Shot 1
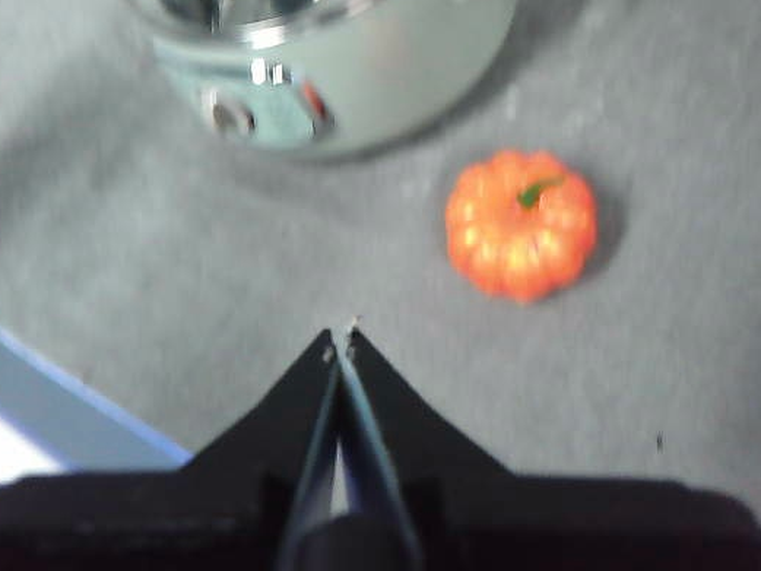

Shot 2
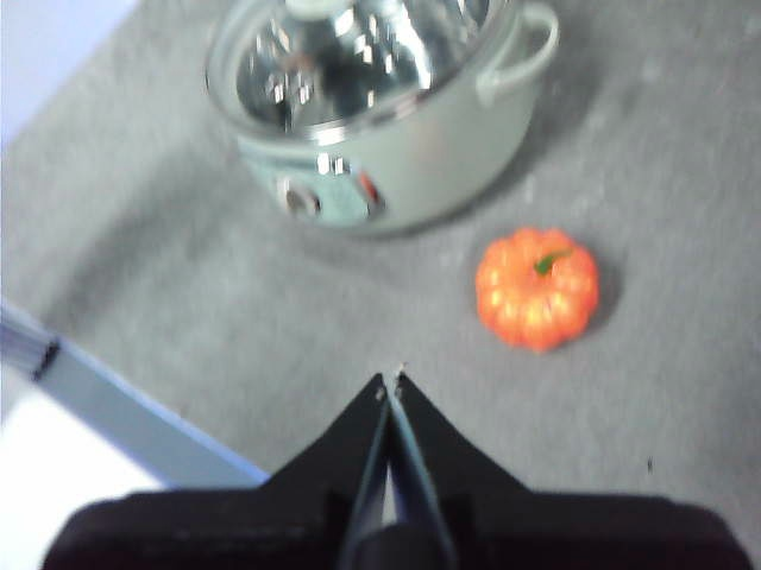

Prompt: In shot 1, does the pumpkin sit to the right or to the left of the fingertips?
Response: Right

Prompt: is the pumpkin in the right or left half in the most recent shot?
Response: Right

